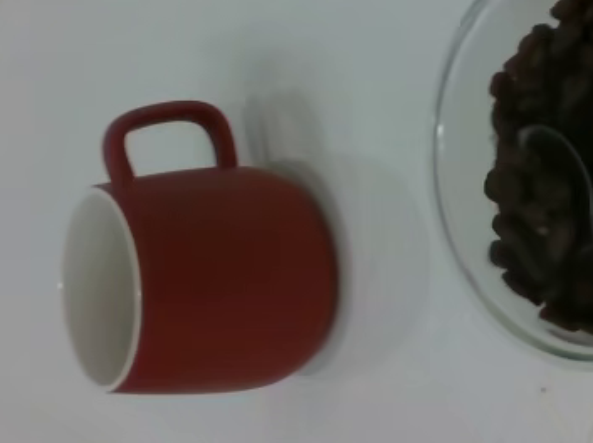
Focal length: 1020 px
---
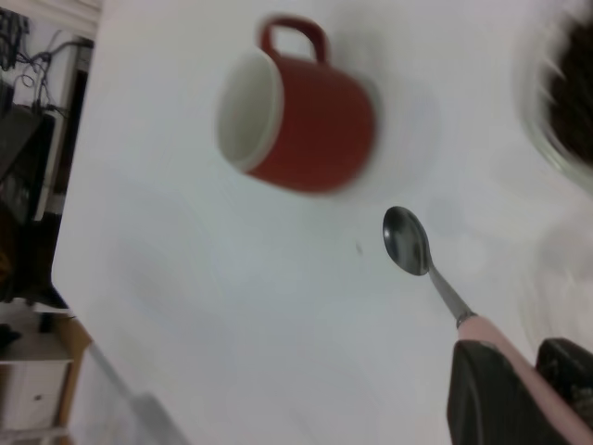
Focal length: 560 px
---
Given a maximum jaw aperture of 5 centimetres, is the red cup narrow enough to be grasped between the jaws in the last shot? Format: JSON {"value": false}
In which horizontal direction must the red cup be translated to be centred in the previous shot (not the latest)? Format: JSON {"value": "right"}
